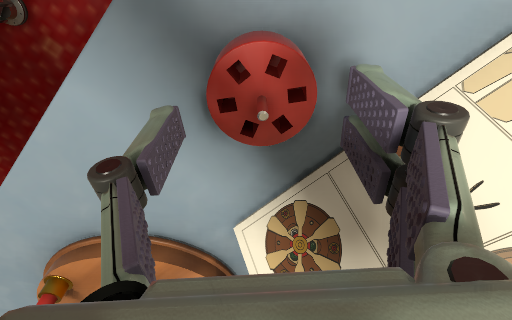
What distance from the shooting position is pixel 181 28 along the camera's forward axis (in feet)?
0.53

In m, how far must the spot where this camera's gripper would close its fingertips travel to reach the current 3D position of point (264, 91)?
0.04

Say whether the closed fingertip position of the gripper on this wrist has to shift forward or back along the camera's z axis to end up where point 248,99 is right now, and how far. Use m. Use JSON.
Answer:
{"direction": "forward", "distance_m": 0.029}

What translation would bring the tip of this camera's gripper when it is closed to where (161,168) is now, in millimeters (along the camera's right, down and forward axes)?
(-43, 20, -18)

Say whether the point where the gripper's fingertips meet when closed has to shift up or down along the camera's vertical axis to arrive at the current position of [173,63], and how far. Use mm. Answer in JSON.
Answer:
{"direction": "up", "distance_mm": 47}

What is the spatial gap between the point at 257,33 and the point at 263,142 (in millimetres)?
66

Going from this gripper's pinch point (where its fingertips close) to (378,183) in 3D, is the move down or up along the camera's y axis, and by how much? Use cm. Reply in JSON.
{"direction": "down", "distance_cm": 2.6}

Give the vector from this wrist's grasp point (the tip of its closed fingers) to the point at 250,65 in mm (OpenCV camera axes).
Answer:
(-7, -36, 17)

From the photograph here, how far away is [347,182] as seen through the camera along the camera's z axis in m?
0.20

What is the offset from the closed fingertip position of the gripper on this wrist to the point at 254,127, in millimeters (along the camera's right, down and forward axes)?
(-5, -6, 51)

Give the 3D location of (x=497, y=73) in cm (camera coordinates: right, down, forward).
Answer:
(14.6, -5.2, 16.2)

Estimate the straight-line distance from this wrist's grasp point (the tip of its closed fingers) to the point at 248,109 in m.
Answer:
0.04

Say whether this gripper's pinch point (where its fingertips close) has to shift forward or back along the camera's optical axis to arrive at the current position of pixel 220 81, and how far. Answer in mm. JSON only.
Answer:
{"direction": "forward", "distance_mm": 22}

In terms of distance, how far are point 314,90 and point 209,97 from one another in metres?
0.06

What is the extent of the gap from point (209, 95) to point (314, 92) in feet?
0.20

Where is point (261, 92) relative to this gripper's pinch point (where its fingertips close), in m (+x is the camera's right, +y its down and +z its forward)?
(0.000, -0.023, 0.026)

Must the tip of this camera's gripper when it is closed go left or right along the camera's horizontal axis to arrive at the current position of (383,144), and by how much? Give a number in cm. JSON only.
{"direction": "right", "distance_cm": 4.3}

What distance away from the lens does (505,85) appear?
0.519 ft

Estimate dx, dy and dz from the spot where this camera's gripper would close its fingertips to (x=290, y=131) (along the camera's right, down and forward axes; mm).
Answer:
(19, -2, 42)

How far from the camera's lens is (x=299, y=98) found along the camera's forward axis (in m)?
0.16
